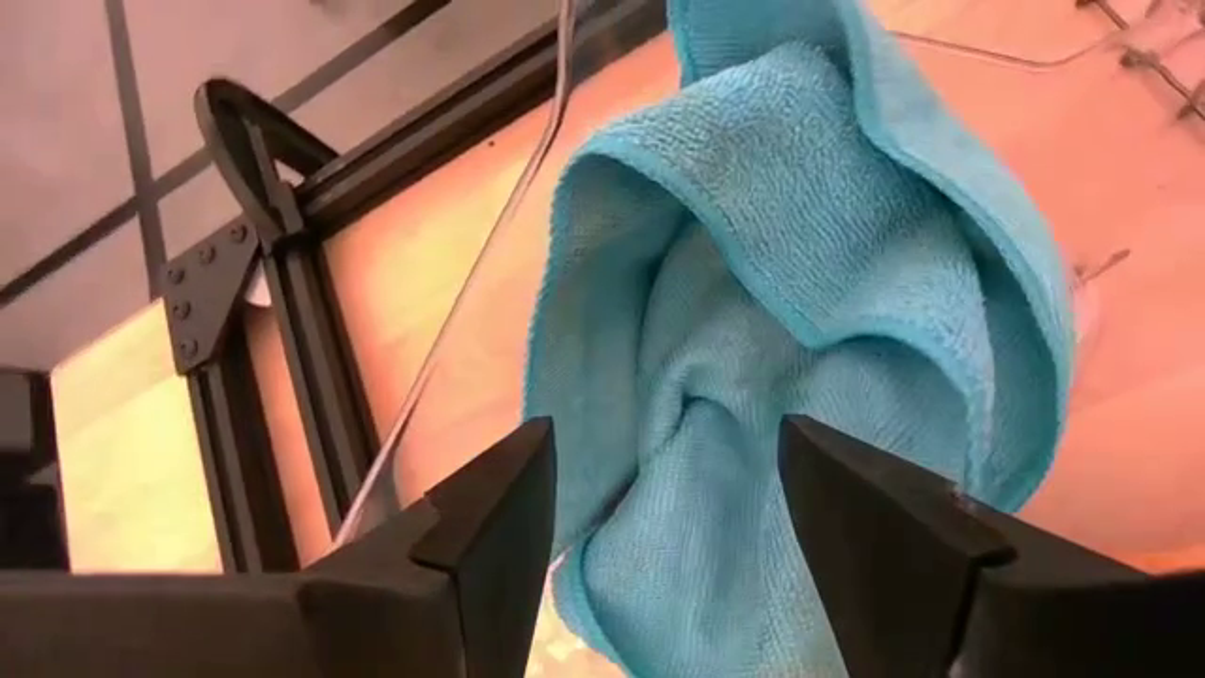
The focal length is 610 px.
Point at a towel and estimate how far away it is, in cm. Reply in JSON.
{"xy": [804, 266], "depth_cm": 14.8}
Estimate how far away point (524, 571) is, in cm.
8.5
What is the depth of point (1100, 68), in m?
0.216
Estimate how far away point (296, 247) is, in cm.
29.4
